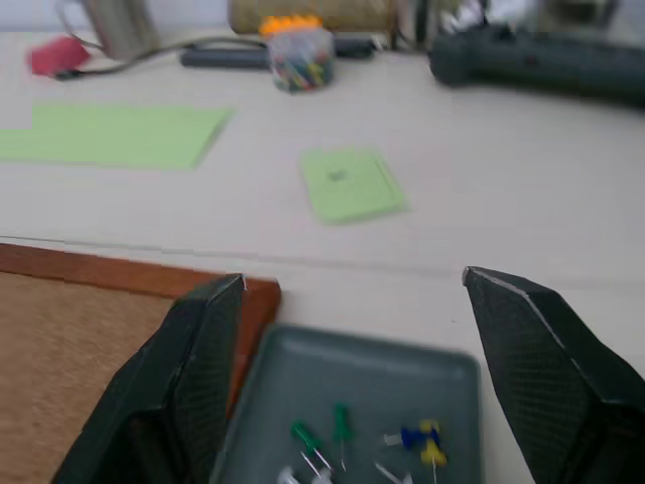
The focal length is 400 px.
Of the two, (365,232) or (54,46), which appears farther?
(54,46)

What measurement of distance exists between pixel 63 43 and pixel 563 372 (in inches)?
24.00

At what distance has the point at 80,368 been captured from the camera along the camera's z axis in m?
0.17

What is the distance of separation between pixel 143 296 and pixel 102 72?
391 mm

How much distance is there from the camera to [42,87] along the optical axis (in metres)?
0.45

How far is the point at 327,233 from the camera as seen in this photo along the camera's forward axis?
238 millimetres

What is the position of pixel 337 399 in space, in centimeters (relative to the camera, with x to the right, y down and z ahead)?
(0.8, 6.4, 16.4)

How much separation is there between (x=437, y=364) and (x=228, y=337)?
0.11 m

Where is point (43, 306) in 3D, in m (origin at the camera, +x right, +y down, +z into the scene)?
(-0.137, 0.030, 0.196)

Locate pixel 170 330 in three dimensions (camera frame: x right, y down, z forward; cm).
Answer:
(-2.6, 1.5, 6.9)

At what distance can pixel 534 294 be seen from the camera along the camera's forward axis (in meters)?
0.07

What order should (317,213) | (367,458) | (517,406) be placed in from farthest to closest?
(317,213), (367,458), (517,406)

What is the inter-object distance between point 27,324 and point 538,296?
21.7 centimetres

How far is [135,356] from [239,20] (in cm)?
53.6

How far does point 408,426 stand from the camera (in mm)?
156

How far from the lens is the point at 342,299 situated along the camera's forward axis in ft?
0.66

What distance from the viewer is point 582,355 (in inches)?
2.45

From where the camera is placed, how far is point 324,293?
0.671 feet

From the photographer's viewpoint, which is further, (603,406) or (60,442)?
(60,442)

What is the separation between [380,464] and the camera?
14.8 cm

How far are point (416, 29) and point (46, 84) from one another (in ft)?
1.40

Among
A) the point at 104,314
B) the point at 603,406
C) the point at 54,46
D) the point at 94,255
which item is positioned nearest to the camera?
the point at 603,406

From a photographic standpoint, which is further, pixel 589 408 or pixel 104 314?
pixel 104 314
